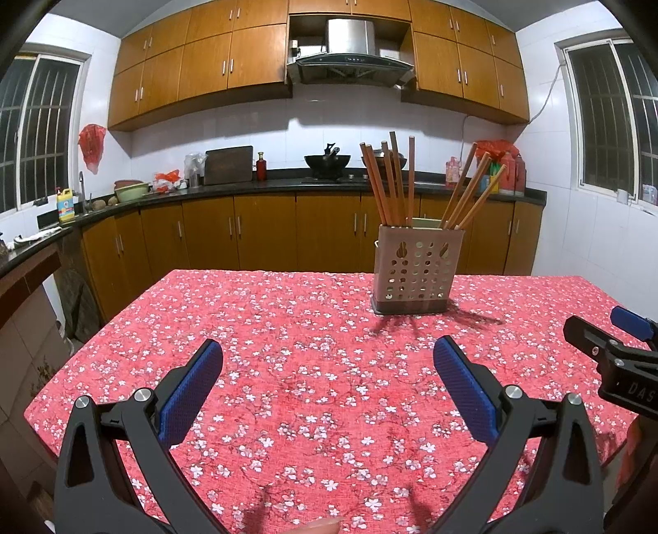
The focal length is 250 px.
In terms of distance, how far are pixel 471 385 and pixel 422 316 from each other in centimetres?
33.4

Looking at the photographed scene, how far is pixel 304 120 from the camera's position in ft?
5.858

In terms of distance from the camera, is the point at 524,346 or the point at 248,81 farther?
the point at 248,81

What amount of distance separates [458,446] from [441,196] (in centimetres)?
155.2

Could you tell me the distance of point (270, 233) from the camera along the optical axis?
1517 mm

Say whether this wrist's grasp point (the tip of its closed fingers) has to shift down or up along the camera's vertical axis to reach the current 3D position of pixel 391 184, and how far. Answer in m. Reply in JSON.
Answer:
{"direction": "up", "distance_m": 0.139}

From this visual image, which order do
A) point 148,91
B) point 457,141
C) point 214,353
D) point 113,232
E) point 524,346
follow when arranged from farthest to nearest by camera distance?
point 457,141
point 148,91
point 113,232
point 524,346
point 214,353

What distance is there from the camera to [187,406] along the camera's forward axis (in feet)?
0.237

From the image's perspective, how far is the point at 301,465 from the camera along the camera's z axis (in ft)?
0.543

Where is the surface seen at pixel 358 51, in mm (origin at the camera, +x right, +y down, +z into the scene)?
(219, -1541, 1319)

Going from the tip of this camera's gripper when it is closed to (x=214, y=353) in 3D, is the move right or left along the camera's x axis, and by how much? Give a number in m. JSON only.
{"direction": "left", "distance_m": 0.051}

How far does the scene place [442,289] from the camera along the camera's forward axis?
1.271 feet

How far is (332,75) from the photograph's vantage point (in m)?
1.500

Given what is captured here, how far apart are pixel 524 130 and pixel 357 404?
2.561 m

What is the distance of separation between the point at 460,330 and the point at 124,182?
245.8 centimetres

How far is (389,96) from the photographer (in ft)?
5.631

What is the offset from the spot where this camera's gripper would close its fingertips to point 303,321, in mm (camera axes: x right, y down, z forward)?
(-37, 49, 250)

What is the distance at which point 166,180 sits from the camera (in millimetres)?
1759

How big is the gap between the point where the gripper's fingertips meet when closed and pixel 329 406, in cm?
14.7

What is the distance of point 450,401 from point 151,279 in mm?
2003

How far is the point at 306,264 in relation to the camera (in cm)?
160.1

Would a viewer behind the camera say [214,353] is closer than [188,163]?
Yes

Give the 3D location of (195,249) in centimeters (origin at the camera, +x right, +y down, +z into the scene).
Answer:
(-88.3, -11.6, 153.3)

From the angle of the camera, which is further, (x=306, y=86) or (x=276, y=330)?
(x=306, y=86)

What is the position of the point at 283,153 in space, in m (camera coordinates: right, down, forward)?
(-0.354, -0.906, 1.874)

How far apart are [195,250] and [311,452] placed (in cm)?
163.6

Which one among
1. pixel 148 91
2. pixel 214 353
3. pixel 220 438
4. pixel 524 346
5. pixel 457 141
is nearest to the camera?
pixel 214 353
